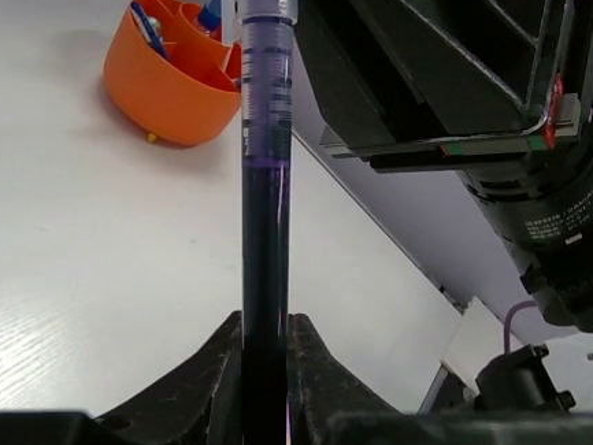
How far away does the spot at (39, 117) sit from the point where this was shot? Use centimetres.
49.6 cm
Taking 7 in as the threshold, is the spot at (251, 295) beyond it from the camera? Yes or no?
no
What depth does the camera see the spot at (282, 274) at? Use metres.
0.110 m
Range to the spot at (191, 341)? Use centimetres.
43.4 cm
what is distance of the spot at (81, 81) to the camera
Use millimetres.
568 mm
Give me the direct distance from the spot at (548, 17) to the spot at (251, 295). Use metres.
0.108 m
